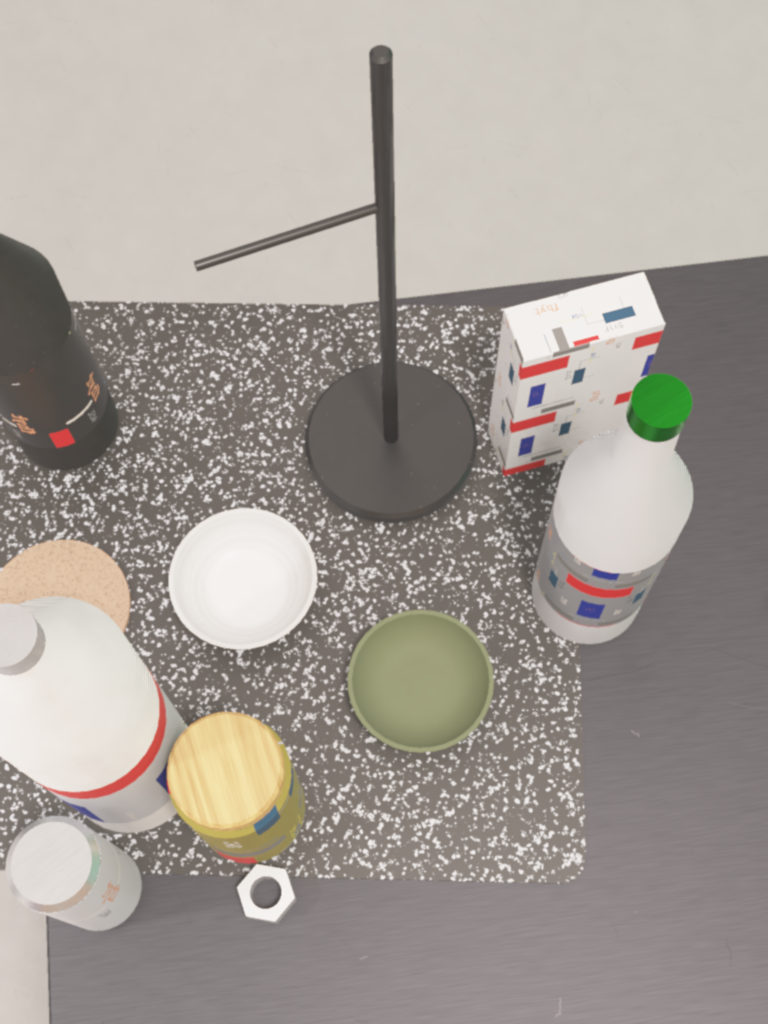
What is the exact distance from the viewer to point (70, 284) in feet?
6.541

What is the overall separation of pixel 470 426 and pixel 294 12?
56.22 inches

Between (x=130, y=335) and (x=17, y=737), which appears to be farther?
(x=130, y=335)

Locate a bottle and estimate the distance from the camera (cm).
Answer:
(85, 713), 66.0 cm

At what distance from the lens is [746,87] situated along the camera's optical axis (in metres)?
2.105

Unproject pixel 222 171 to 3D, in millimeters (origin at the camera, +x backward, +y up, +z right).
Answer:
(-2063, 523, -248)

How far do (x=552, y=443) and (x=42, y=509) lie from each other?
0.369 metres

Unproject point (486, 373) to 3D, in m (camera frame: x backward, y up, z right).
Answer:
(-1.006, 0.104, 0.077)

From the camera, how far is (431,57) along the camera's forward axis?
213.7 centimetres

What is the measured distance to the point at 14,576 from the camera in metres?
0.949

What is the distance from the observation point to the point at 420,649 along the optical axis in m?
0.924

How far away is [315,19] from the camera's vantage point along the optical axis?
2.169 metres

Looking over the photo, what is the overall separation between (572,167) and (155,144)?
0.645m

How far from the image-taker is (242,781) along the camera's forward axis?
0.757 meters

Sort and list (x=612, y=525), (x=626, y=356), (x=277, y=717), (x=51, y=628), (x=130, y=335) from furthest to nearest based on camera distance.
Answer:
1. (x=130, y=335)
2. (x=277, y=717)
3. (x=626, y=356)
4. (x=612, y=525)
5. (x=51, y=628)

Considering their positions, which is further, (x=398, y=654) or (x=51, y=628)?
(x=398, y=654)

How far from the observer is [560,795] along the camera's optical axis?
89.0 cm

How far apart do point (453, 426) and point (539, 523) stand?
0.308 feet
